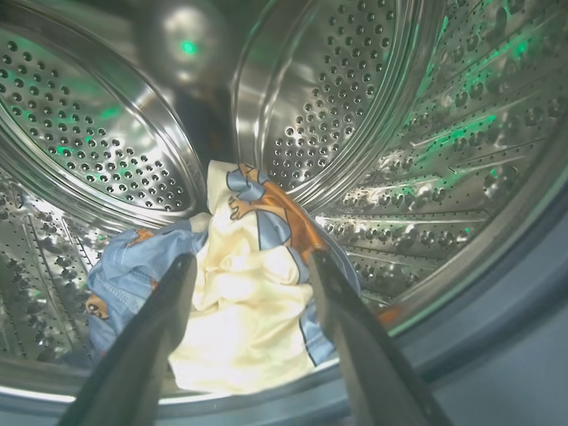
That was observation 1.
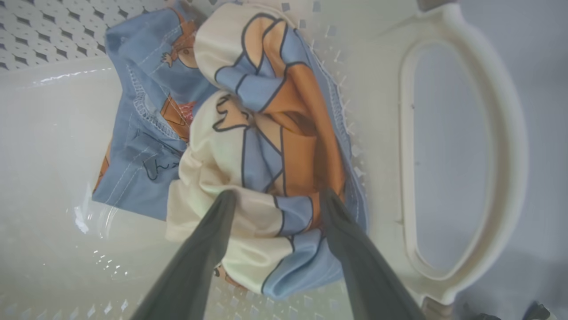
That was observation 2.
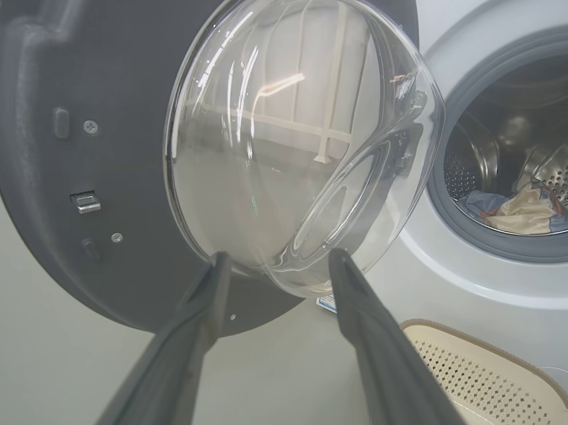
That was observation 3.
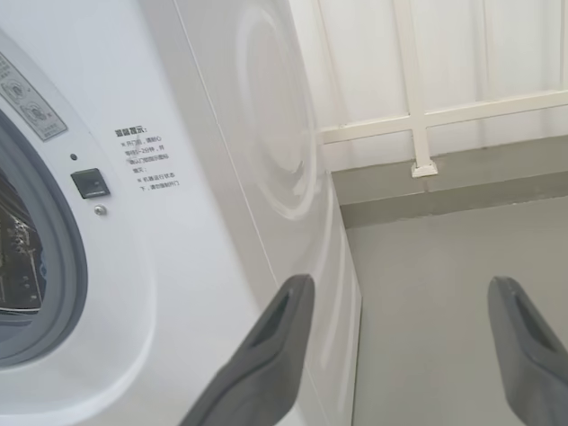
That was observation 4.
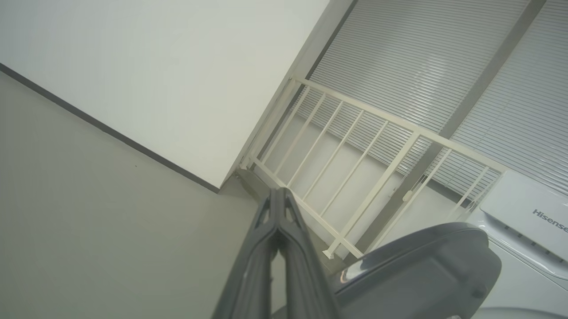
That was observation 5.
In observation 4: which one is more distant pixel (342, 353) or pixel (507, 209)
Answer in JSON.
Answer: {"estimate": "pixel (507, 209)"}
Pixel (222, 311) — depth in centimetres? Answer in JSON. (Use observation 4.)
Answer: {"estimate_cm": 39.5}
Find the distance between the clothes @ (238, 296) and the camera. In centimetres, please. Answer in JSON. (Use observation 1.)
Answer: {"estimate_cm": 17.0}
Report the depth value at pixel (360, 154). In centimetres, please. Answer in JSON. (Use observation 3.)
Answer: {"estimate_cm": 26.0}
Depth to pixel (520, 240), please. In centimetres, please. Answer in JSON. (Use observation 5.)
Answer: {"estimate_cm": 36.6}
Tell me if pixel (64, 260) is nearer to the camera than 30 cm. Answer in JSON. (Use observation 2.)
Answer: {"estimate": true}
